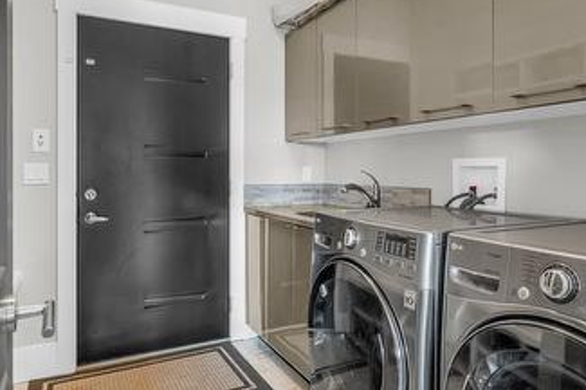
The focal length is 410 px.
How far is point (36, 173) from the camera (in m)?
2.231
